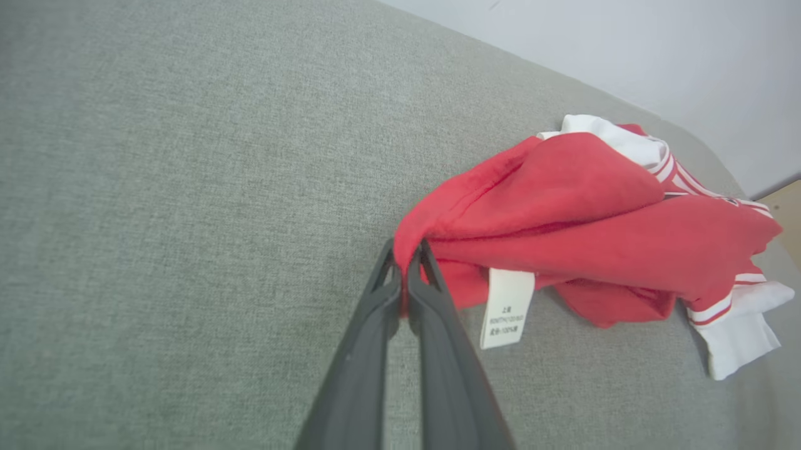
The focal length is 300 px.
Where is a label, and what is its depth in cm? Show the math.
Pixel: (506, 305)
Edge pixels: (502, 346), (512, 271)
Size in the image = sqrt((512 - 502)^2 + (346 - 271)^2) = 76 px
True size: about 3.4 cm
Distance from the camera = focal length * true size / size in the image = 300 * 3.4 / 76 = 13.4 cm
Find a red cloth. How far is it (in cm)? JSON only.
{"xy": [594, 212], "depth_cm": 15.7}
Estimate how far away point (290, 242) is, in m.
0.152
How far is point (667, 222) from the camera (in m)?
0.177
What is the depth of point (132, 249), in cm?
12.8
